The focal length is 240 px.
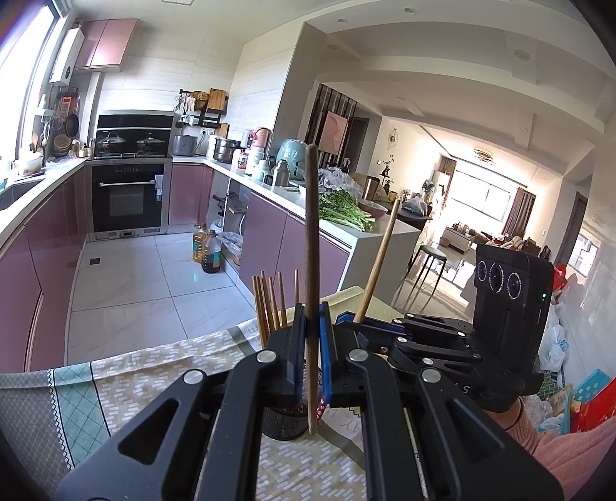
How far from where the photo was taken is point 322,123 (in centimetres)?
332.2

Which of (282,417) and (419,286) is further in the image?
(419,286)

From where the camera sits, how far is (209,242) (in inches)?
67.26

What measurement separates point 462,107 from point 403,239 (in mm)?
2890

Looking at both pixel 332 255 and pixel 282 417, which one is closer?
pixel 282 417

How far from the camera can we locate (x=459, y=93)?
1.977 metres

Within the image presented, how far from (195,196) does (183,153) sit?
1.492ft

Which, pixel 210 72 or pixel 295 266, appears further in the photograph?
pixel 210 72

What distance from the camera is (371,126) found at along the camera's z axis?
417.3 centimetres

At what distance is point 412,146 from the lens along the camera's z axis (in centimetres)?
494.6

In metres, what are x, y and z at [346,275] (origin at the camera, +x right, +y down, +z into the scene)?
(0.137, 0.098, 0.880)

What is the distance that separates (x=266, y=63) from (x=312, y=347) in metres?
2.381

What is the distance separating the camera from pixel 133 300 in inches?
47.70

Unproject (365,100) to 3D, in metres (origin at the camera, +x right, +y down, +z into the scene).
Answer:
(0.997, -2.690, 3.610)

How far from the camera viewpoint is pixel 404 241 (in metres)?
1.120

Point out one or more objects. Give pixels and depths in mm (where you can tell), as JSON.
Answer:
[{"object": "lighter chopstick", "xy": [379, 262]}, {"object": "black mesh holder", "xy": [283, 423]}, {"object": "dark brown chopstick", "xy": [312, 251], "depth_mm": 113}]

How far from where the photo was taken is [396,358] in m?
0.136

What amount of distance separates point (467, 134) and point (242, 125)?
3.559 meters
